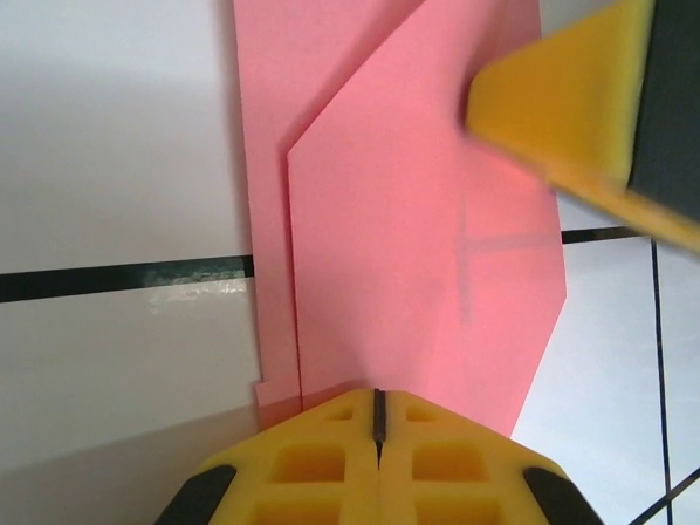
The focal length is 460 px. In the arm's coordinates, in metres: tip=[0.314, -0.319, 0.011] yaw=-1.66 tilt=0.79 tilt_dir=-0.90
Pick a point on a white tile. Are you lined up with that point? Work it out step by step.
White tile: pixel (591, 413)
Going straight down, the gripper lands at: (367, 410)
Gap right in the image ~ 0.085 m
Gap up in the image ~ -0.015 m
Image right, in the arm's axes = (cos(yaw), sin(yaw)) = (cos(-1.66), sin(-1.66)) = (-0.089, -0.996)
Image up, in the arm's axes = (-sin(yaw), cos(yaw)) = (0.996, -0.089)
Move = gap right * image right + gap up * image up = 0.085 * (-0.089, -0.996) + (-0.015) * (0.996, -0.089) = (-0.023, -0.083) m
Goal = tip + move = (0.314, -0.319) + (-0.023, -0.083) = (0.291, -0.402) m
Length of the move = sqrt((-0.023)**2 + (-0.083)**2) = 0.086 m
Lined up (within 0.02 m)? 0.086 >= 0.02, so no
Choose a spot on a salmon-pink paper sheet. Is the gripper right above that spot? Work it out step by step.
Salmon-pink paper sheet: pixel (406, 249)
Going straight down, the gripper lands at: (367, 410)
Gap right in the image ~ 0.010 m
Gap up in the image ~ 0.035 m
Image right, in the arm's axes = (cos(yaw), sin(yaw)) = (cos(-1.66), sin(-1.66)) = (-0.089, -0.996)
Image up, in the arm's axes = (-sin(yaw), cos(yaw)) = (0.996, -0.089)
Move = gap right * image right + gap up * image up = 0.010 * (-0.089, -0.996) + 0.035 * (0.996, -0.089) = (0.034, -0.013) m
Goal = tip + move = (0.314, -0.319) + (0.034, -0.013) = (0.348, -0.332) m
Length of the move = sqrt(0.034**2 + (-0.013)**2) = 0.036 m
Lined up (within 0.02 m)? 0.036 >= 0.02, so no
